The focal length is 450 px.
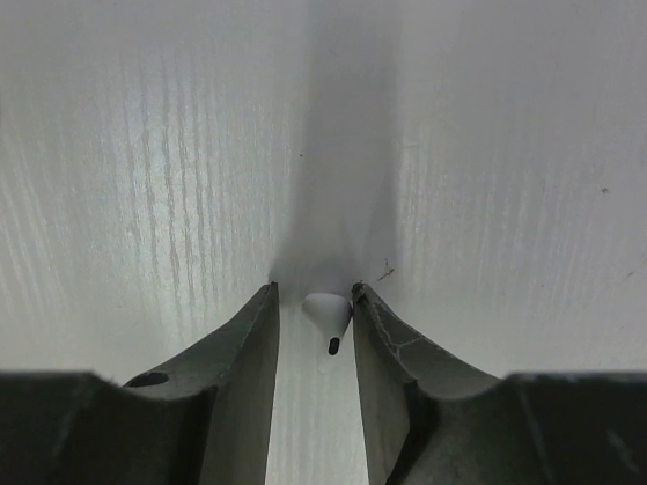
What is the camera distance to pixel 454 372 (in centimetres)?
7.8

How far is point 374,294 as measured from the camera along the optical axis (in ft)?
0.431

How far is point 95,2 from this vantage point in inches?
4.62

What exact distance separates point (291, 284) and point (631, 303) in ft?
0.383

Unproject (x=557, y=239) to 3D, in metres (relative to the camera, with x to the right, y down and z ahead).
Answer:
(0.075, -0.001, 0.144)

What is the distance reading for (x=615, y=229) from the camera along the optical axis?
14.3cm

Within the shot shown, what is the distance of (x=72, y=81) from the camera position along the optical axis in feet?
0.410

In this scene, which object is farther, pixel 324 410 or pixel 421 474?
pixel 324 410

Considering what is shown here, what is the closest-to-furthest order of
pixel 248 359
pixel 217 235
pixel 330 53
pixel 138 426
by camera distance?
pixel 138 426 → pixel 248 359 → pixel 330 53 → pixel 217 235

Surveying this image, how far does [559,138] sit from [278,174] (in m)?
0.084

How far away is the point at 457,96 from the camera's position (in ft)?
0.417

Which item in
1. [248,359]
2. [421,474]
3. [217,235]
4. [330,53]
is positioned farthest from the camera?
[217,235]

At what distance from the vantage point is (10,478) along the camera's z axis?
0.097 ft

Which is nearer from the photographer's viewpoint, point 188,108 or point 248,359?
point 248,359

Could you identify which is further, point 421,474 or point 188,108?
point 188,108

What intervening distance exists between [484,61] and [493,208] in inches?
1.71

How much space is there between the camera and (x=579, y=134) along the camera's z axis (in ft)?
0.431

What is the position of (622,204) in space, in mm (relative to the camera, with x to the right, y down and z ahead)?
(93, -12, 140)

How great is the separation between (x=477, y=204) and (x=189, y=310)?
0.101m

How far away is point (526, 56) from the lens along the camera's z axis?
4.84 inches

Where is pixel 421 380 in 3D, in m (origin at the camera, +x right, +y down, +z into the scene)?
(0.016, 0.022, 0.073)

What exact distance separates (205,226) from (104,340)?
5.9 cm

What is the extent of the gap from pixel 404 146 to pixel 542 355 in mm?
93
